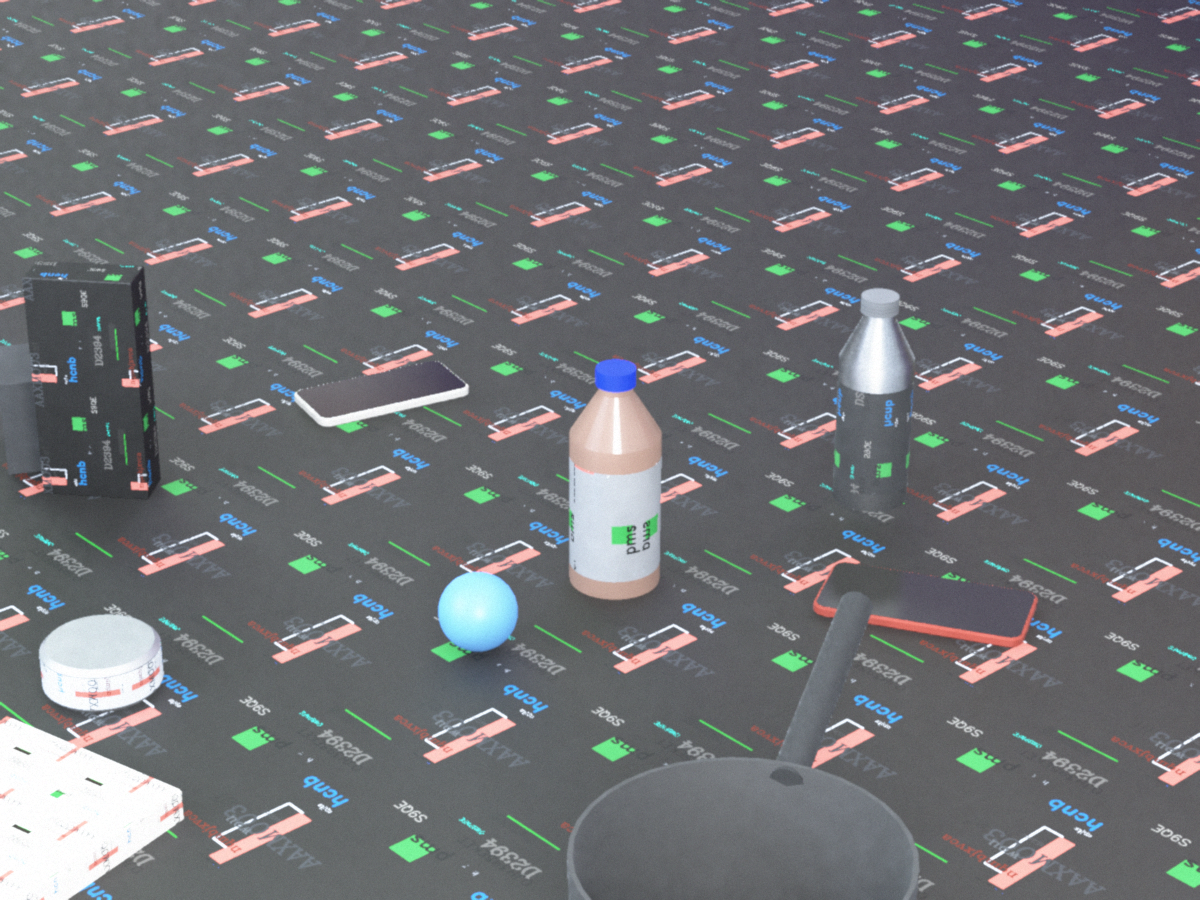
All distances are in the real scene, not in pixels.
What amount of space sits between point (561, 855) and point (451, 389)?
0.699 metres

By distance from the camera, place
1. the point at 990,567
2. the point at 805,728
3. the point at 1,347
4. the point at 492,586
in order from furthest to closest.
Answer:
the point at 1,347 → the point at 990,567 → the point at 492,586 → the point at 805,728

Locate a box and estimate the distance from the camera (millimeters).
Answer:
[92, 379], 2079 millimeters

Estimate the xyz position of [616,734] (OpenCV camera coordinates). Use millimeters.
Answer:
(11, 197, 1809)

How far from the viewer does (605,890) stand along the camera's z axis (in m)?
1.562

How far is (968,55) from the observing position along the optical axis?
3.183 m

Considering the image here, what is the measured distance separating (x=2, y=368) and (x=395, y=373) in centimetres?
35.5

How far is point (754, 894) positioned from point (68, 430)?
0.774 meters

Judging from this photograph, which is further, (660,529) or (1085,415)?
(1085,415)

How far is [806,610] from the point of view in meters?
1.964

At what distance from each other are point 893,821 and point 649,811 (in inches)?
5.90

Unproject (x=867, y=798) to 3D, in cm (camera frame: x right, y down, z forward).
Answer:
(15.8, 20.5, 153.8)

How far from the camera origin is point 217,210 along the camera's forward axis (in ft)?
8.876

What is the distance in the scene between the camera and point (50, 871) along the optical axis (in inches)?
63.93

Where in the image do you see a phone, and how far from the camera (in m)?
(380, 393), 2.287 m

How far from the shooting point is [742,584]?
2.000 meters

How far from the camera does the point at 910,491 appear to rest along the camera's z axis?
2.141m

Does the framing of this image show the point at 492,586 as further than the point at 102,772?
Yes

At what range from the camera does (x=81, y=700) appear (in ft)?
5.981
